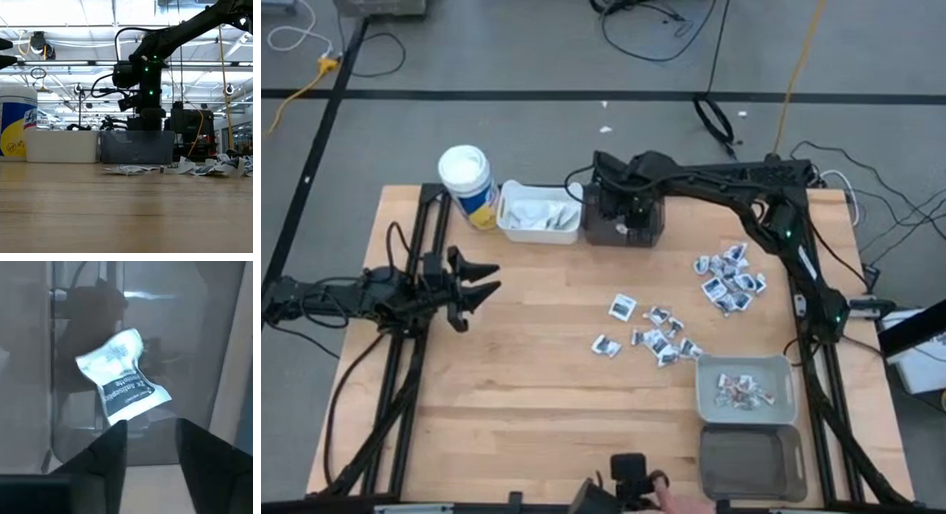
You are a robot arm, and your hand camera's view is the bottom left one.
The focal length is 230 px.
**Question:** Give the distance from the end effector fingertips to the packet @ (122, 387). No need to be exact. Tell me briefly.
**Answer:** Around 4 centimeters to the packet @ (122, 387).

